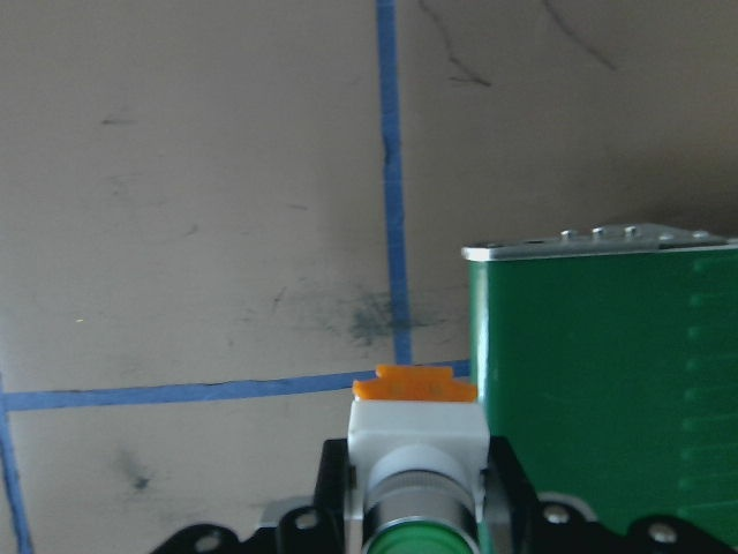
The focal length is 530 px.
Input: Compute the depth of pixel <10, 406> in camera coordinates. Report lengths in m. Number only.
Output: 0.314
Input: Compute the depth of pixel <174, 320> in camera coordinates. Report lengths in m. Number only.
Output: 0.307
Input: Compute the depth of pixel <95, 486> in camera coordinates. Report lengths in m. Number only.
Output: 0.324
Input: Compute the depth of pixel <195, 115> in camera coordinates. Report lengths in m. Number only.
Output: 0.287
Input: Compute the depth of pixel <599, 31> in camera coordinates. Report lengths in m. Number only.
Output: 0.283
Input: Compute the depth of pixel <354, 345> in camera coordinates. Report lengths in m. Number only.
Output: 0.311
